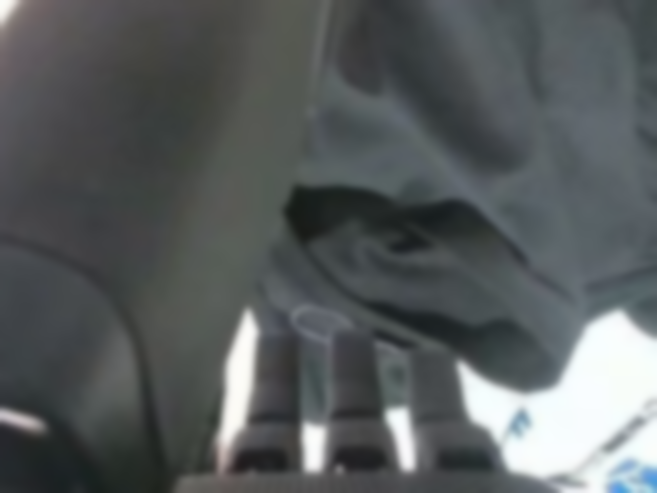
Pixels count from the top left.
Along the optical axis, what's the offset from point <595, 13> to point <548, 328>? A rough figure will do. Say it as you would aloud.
five centimetres
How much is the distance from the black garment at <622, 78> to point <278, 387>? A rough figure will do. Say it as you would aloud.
twenty centimetres
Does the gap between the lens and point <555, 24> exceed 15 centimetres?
yes
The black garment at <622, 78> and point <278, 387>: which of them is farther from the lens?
the black garment at <622, 78>
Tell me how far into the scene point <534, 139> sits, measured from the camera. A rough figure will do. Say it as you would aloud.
twenty-seven centimetres
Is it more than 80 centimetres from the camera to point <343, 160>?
no
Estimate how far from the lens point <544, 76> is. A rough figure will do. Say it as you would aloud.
twenty-seven centimetres
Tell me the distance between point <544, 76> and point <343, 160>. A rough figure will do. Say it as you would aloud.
nine centimetres
